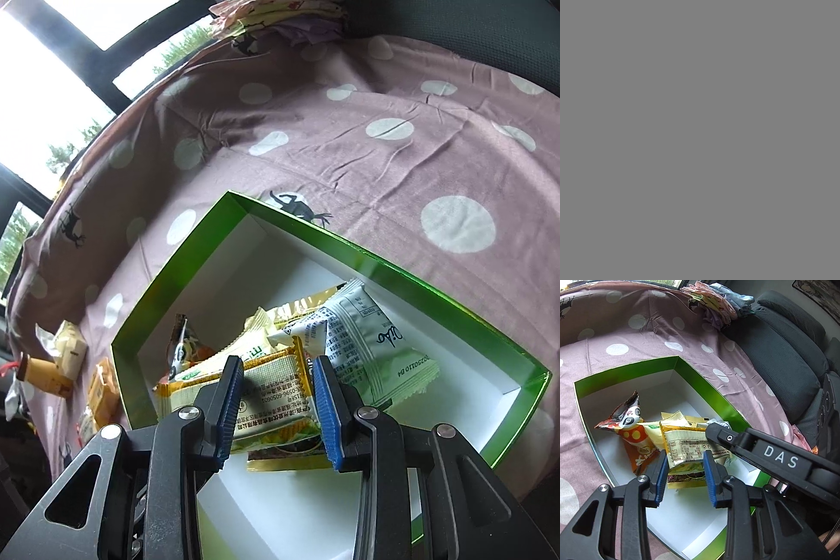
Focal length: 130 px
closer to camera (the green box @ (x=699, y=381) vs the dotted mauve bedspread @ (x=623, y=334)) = the green box
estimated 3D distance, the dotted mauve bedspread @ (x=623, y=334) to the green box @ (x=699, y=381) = 35.0 centimeters
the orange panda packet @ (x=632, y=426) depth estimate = 13.9 centimeters
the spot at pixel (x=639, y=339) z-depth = 34.2 centimeters
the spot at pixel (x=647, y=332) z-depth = 37.6 centimeters
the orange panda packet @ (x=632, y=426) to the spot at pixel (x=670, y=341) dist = 40.3 centimeters
